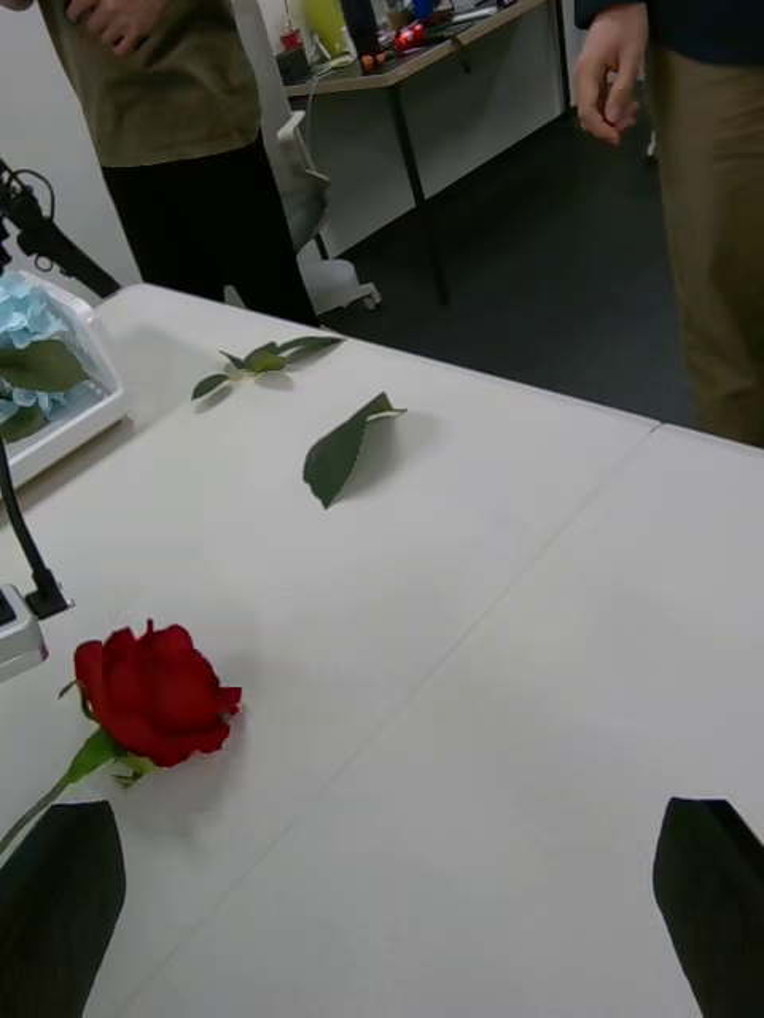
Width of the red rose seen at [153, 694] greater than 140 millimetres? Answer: No
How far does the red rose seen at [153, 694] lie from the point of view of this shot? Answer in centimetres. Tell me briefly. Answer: The red rose seen at [153, 694] is at a depth of 32 centimetres.
